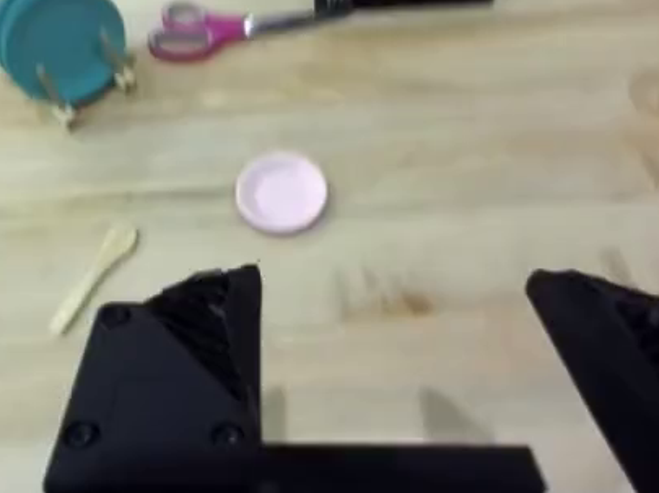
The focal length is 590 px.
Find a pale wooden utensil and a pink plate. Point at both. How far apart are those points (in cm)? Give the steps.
Pale wooden utensil: pixel (121, 241), depth ~ 51.5 cm
Pink plate: pixel (283, 186), depth ~ 52.3 cm
Gap across the image ~ 15.0 cm
Depth gap = 52.3 - 51.5 = 0.8 cm
Straight-line distance = sqrt(gap across the image**2 + depth gap**2) = sqrt(15.0**2 + 0.8**2) = 15.0 cm
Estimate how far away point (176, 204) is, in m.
0.53
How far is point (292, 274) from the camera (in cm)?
49.3
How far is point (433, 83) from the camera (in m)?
0.57
